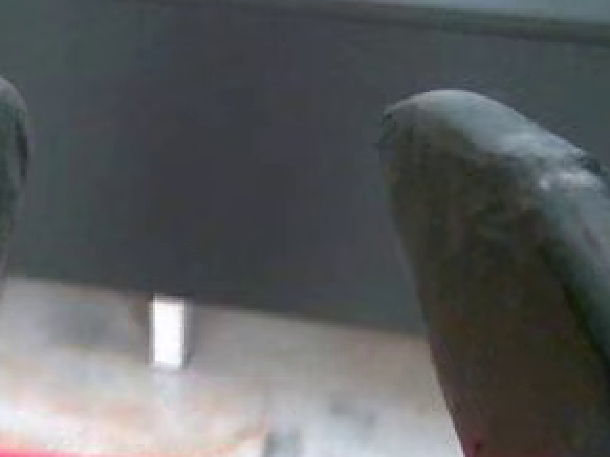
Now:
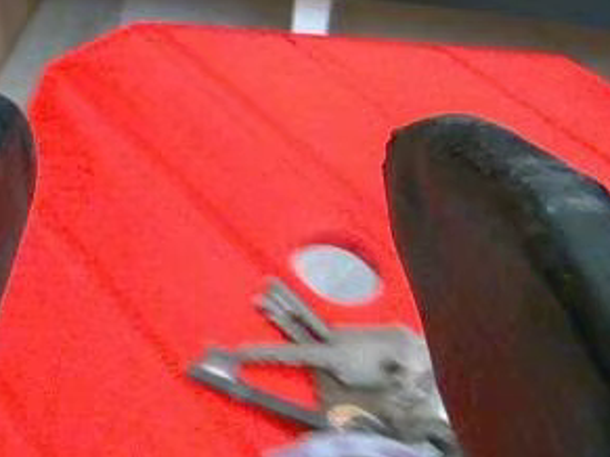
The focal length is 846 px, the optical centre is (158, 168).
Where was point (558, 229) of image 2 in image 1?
on the gripper
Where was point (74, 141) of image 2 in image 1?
out of view
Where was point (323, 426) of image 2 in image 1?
out of view
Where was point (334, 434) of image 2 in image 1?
out of view
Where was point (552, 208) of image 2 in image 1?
on the gripper
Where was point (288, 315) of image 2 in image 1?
out of view
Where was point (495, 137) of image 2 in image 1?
on the gripper
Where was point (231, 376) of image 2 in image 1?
out of view
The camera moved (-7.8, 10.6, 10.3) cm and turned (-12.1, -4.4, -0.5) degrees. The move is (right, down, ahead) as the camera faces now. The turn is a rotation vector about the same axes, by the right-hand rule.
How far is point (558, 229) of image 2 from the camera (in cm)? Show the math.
Match in image 1: it moves with the camera, so can't triangulate
Estimated depth ≈ 6.7 cm
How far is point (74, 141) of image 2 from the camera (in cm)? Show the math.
Match in image 1: out of view, so can't triangulate
Estimated depth ≈ 31.4 cm
